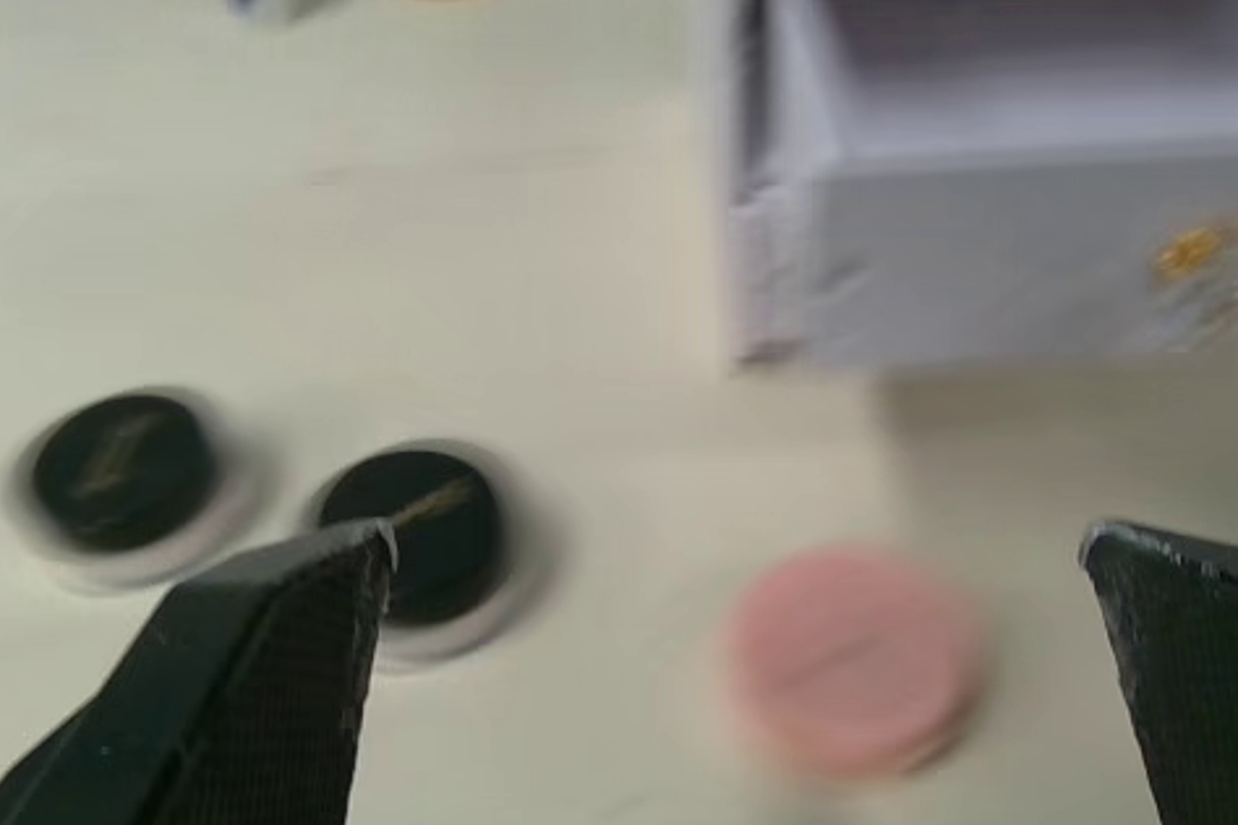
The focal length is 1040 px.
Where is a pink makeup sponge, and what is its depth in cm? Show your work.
Location: (857, 648)
Endpoints: (732, 663), (983, 663)
Span in the image = 983 − 732 = 251 px
Physical span ≈ 5.6 cm
Distance from the camera = focal length × physical span / span in the image = 1040 × 5.6 / 251 = 23.2 cm
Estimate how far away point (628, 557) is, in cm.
27.1
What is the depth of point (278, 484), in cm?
30.0
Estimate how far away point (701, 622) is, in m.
0.254
